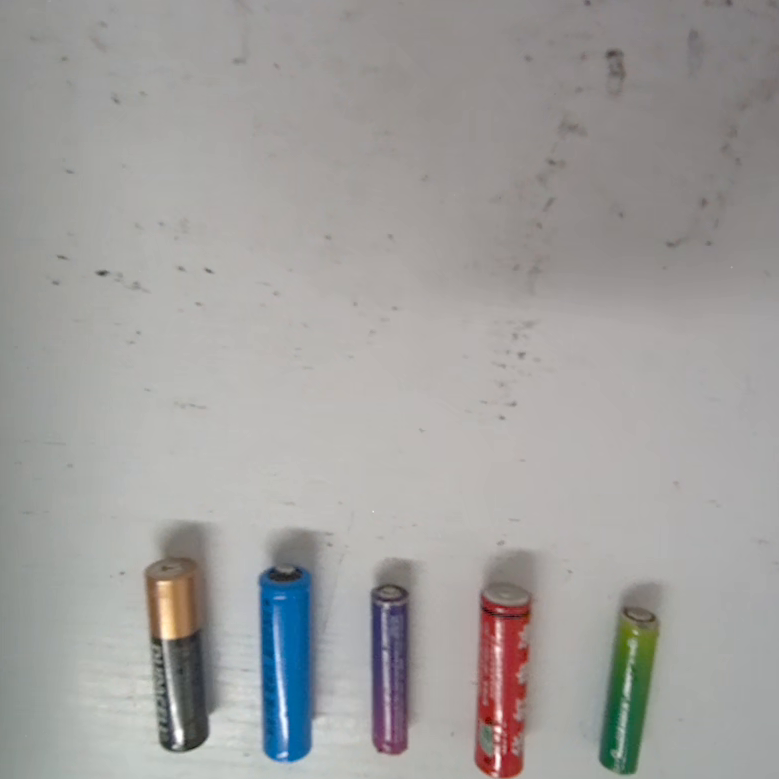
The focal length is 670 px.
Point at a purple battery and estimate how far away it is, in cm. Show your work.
Position in the image: (390, 597)
Edge pixels: (389, 584), (389, 753)
Span in the image = 753 - 584 = 169 px
True span ≈ 4.5 cm
Depth = focal length · true span / span in the image = 670 · 4.5 / 169 = 17.8 cm
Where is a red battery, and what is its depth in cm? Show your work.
Position in the image: (504, 601)
Edge pixels: (499, 778), (507, 584)
Span in the image = √((507 - 499)² + (778 - 584)²) = 194 px
True span ≈ 5.0 cm
Depth = focal length · true span / span in the image = 670 · 5.0 / 194 = 17.3 cm
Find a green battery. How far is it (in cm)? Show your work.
Position in the image: (637, 635)
Edge pixels: (617, 772), (640, 608)
Span in the image = √((640 - 617)² + (772 - 608)²) = 166 px
True span ≈ 4.4 cm
Depth = focal length · true span / span in the image = 670 · 4.4 / 166 = 17.8 cm
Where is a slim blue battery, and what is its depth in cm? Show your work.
Position in the image: (284, 581)
Edge pixels: (284, 565), (287, 761)
Span in the image = √((287 - 284)² + (761 - 565)²) = 196 px
True span ≈ 5.1 cm
Depth = focal length · true span / span in the image = 670 · 5.1 / 196 = 17.4 cm
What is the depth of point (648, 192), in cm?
15.8
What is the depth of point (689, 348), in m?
0.17
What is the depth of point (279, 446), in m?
0.17
